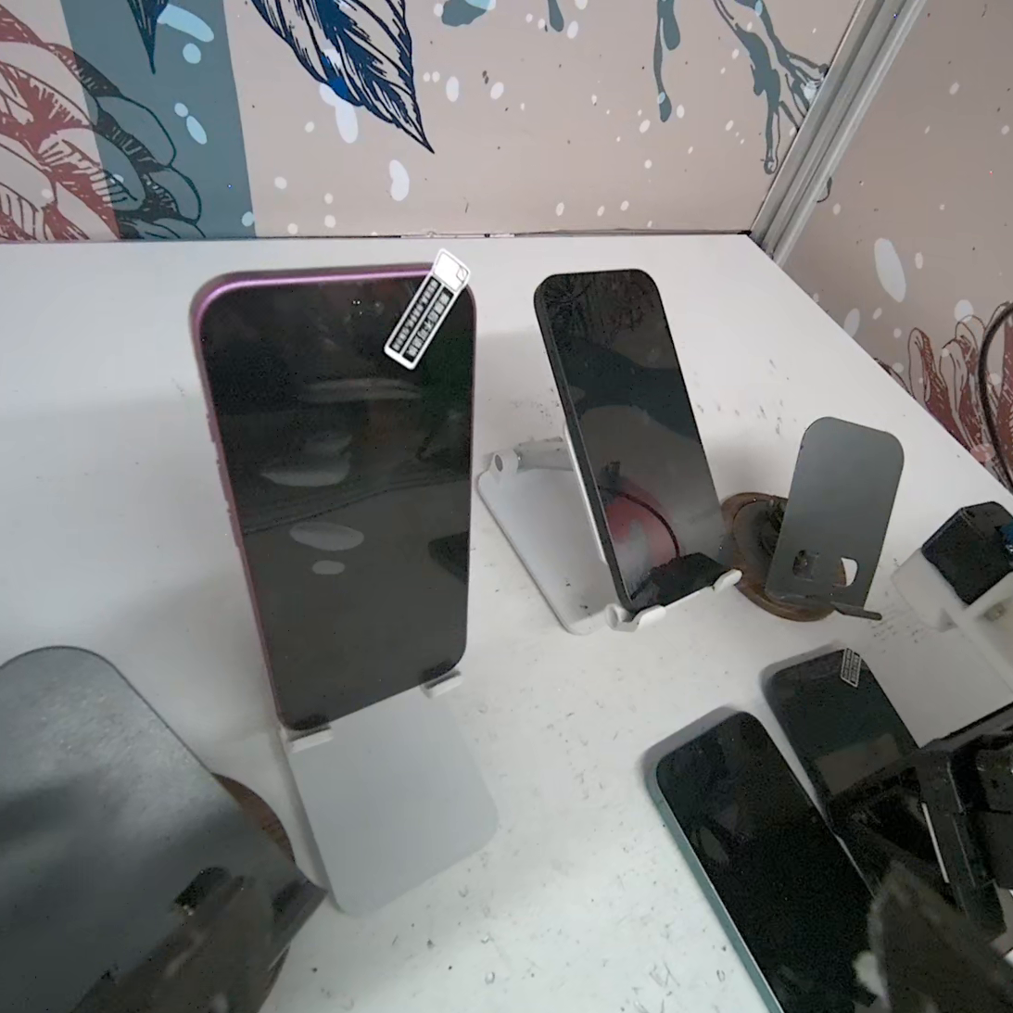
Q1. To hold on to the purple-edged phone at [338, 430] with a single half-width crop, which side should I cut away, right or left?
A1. Right

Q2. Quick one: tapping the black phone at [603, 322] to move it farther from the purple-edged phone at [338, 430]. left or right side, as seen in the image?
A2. Left

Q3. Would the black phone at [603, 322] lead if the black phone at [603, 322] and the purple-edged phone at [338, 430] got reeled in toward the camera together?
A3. No

